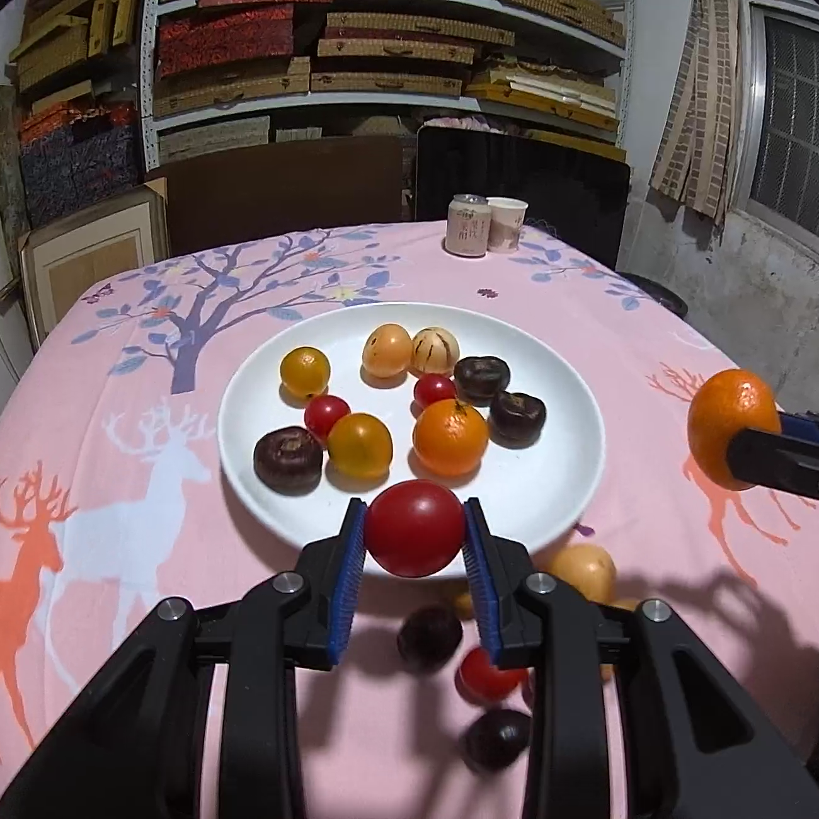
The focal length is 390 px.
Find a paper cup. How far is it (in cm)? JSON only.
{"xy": [505, 224], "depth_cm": 54.0}
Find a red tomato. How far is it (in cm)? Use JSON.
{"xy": [414, 528], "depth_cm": 10.4}
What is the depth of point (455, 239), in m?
0.540
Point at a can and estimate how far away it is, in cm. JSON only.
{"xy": [467, 224], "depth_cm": 51.5}
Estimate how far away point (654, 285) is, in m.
1.365
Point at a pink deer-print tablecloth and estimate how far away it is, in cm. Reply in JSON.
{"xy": [104, 479], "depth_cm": 21.2}
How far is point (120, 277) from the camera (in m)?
0.481
